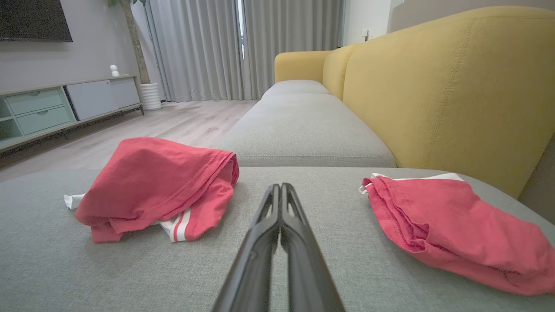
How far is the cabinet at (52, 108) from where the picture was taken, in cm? I'd say 166.8 centimetres.
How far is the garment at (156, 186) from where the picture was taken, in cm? I'd say 25.7 centimetres.
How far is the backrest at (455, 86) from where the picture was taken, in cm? I'd say 44.8 centimetres.
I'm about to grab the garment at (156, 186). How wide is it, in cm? Around 10.9 centimetres, I'd say.
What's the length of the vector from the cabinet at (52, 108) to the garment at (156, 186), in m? About 2.281 metres apart.
